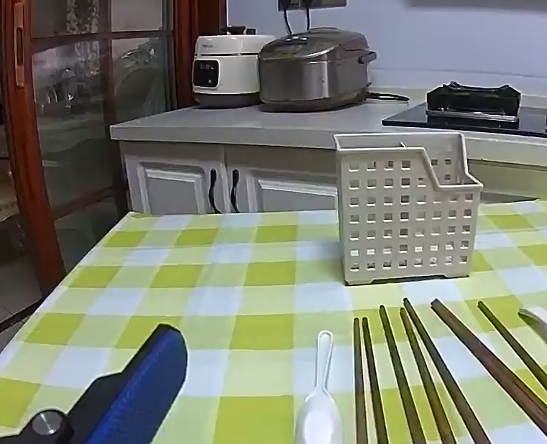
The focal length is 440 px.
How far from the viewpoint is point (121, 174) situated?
1.481 m

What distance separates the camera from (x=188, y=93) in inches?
62.54

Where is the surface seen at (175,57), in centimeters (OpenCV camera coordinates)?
(-39.0, -60.1, 156.2)

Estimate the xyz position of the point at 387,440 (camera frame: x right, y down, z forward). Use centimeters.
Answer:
(6.9, 14.7, 26.5)

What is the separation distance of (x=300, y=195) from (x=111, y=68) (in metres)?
0.843

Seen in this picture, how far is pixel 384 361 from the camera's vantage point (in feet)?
1.130

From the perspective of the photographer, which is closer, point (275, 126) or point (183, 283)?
point (183, 283)

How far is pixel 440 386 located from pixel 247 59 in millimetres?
1138

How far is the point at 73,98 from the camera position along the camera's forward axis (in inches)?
48.62

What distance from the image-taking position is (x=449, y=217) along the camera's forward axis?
429 mm

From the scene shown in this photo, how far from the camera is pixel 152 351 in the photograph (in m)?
0.102

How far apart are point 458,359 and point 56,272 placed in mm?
1206

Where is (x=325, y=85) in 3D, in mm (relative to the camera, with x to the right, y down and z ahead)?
(125, -344, 1081)

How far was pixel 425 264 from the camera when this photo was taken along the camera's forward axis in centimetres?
45.0

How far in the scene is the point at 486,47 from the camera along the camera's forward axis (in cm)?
113.2

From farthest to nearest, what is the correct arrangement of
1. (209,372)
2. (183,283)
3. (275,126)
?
(275,126) > (183,283) > (209,372)

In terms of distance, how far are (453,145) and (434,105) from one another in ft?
1.705

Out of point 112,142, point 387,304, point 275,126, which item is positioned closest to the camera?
point 387,304

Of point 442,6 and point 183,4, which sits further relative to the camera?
point 183,4

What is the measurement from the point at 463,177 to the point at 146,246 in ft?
1.401

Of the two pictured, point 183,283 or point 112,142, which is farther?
point 112,142

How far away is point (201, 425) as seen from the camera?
11.68 inches

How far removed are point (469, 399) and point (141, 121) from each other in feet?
3.724
